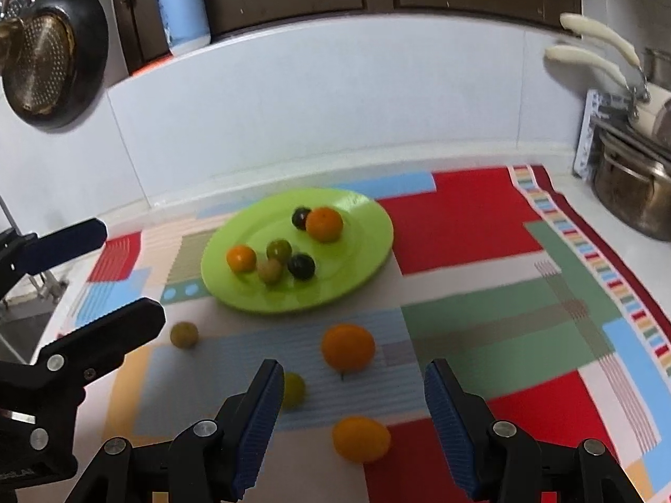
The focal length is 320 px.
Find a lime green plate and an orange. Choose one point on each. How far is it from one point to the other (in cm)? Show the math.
Lime green plate: pixel (348, 262), depth ≈ 33.2 cm
Orange: pixel (348, 348), depth ≈ 22.9 cm
Difference in the image plane ≈ 6.7 cm
Depth difference = 33.2 − 22.9 = 10.3 cm
Total distance = √(difference in the image plane² + depth difference²) = √(6.7² + 10.3²) = 12.3 cm
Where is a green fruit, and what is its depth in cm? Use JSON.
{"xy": [295, 385], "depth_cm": 22.2}
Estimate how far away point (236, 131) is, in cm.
38.0
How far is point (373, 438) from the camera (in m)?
0.18
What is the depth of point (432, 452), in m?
0.19
